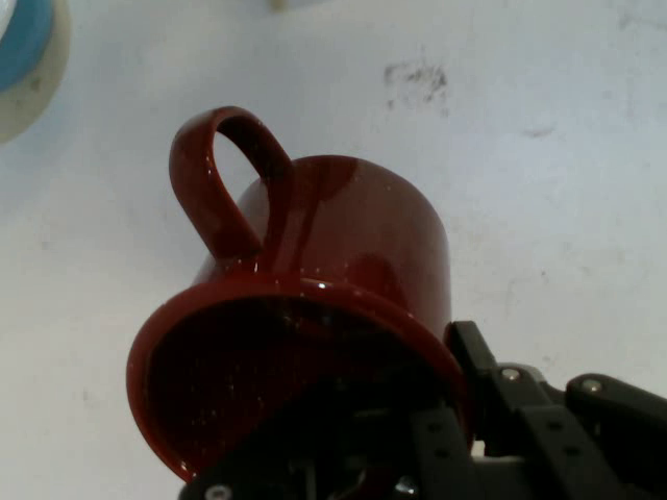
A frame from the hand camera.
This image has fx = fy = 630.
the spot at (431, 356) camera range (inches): 5
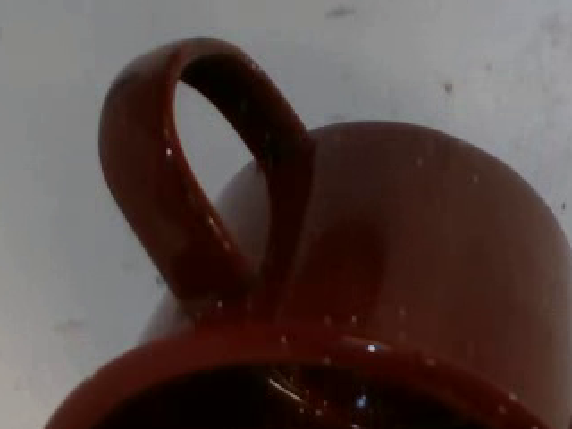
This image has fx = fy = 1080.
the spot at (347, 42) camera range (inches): 12
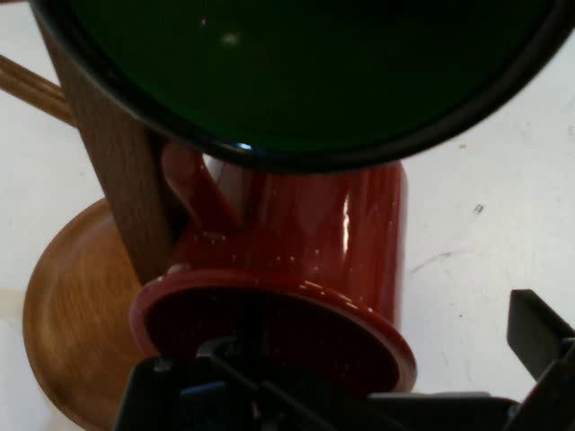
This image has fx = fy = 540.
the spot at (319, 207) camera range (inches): 7
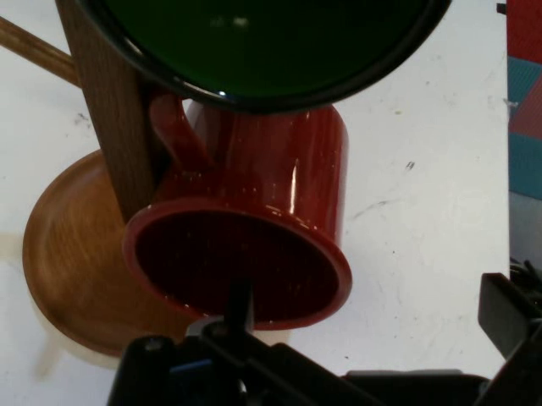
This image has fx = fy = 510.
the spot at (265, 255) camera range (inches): 11
